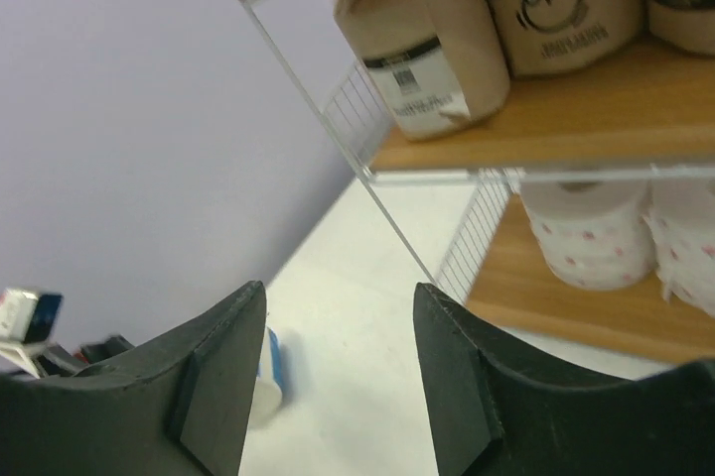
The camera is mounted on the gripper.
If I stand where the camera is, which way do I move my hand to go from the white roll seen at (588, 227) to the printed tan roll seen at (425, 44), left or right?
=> left
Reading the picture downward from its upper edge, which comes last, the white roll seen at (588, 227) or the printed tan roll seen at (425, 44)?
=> the white roll
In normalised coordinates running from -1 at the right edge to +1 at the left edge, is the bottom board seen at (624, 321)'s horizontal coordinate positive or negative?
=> negative
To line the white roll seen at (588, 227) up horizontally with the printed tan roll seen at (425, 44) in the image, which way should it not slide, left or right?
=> right
